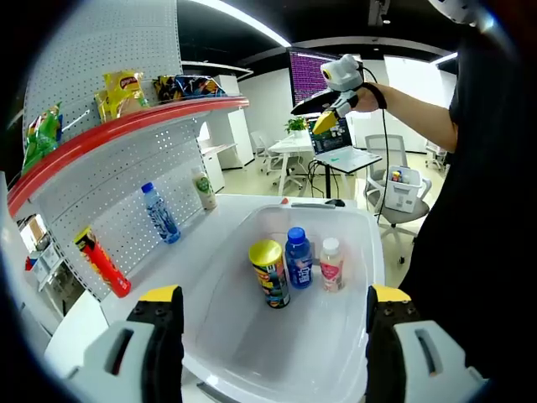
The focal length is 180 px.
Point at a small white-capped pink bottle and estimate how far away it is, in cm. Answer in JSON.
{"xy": [331, 264], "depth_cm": 37.8}
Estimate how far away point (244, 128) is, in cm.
442.3
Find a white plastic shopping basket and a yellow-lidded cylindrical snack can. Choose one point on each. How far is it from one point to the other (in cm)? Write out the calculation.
White plastic shopping basket: at (252, 353), depth ≈ 31.6 cm
Yellow-lidded cylindrical snack can: at (269, 273), depth ≈ 34.3 cm
Gap in the image plane ≈ 22.7 cm
Depth gap = 34.3 − 31.6 = 2.7 cm
Total distance = √(gap in the image plane² + depth gap²) = √(22.7² + 2.7²) = 22.9 cm
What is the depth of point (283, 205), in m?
0.463
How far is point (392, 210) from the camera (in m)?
1.121
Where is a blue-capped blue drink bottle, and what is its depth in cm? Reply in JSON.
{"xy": [298, 258], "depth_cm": 39.7}
